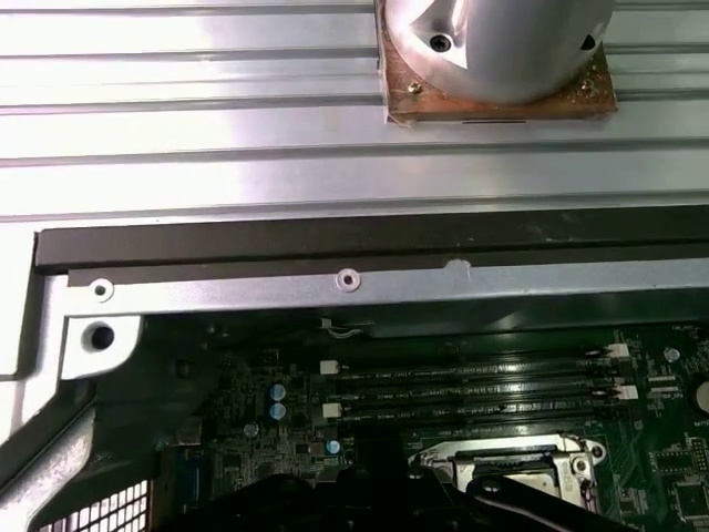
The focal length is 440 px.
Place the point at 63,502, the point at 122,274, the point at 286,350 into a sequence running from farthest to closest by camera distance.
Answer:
the point at 286,350 → the point at 63,502 → the point at 122,274

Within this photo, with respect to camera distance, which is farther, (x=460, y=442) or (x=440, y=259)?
(x=460, y=442)

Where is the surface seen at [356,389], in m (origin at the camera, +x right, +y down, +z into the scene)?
(0.002, 0.061, 0.224)

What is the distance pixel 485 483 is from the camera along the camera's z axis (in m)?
0.107

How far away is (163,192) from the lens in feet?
0.905

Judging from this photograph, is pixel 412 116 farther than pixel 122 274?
Yes

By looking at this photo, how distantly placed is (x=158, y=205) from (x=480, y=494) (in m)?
0.245

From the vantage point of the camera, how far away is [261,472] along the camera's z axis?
21.6 centimetres

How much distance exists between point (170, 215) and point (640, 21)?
36.6 centimetres

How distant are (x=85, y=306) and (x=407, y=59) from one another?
0.890ft

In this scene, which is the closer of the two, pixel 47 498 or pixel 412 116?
pixel 47 498

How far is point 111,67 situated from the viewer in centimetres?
30.1

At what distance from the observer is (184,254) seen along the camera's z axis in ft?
0.294

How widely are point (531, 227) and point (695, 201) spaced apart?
0.901 ft

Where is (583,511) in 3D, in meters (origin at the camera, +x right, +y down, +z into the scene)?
(0.050, 0.052, 0.095)

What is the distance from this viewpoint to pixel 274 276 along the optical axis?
0.090 meters

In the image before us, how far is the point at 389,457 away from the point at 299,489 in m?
0.029

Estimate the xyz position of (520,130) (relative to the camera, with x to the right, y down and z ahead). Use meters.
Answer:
(0.114, -0.096, 0.298)

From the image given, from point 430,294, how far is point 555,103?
0.266 m

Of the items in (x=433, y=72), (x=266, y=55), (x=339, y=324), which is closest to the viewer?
(x=339, y=324)

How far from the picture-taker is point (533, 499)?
101 millimetres

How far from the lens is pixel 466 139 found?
0.967 feet

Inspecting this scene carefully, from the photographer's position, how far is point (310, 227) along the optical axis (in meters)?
0.092
